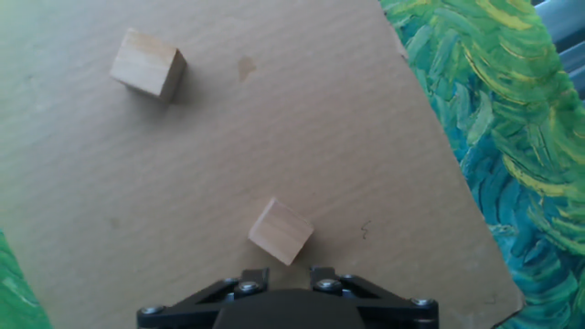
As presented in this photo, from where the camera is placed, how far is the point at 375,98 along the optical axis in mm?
286

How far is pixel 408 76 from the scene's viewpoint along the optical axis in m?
0.290

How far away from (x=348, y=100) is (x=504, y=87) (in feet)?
0.383

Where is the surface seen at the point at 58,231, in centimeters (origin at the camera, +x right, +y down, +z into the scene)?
(-15.1, 4.5, 26.5)

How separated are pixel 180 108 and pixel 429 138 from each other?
6.75 inches

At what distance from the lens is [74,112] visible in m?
0.266

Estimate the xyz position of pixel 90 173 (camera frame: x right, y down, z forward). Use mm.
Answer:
(-132, 8, 267)

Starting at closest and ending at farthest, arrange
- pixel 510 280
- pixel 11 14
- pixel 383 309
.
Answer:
pixel 383 309
pixel 11 14
pixel 510 280

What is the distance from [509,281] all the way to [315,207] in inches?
5.89

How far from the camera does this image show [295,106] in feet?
0.917

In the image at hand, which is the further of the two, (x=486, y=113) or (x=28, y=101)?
(x=486, y=113)

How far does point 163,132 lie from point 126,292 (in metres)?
0.107

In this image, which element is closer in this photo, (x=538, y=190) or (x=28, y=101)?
(x=28, y=101)

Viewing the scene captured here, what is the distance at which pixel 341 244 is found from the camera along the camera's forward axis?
0.281 metres

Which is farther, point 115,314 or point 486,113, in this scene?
point 486,113

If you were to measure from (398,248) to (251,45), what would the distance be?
170mm

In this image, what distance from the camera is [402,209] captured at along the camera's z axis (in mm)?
286

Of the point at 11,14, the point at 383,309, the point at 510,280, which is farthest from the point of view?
the point at 510,280

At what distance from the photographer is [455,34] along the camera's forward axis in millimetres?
297

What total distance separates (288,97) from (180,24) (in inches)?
3.35

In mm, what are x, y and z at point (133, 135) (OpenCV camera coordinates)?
(-105, -16, 270)

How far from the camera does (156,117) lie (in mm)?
271

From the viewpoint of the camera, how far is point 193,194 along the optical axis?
27.2 cm
